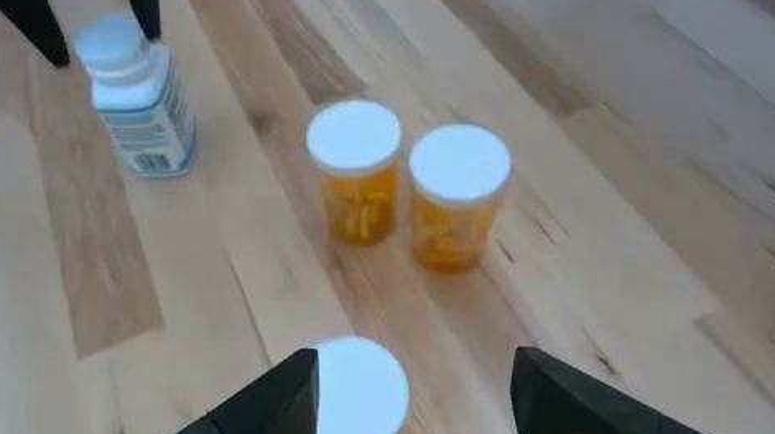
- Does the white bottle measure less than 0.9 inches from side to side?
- No.
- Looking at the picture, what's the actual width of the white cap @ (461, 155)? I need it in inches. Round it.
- 2 inches.
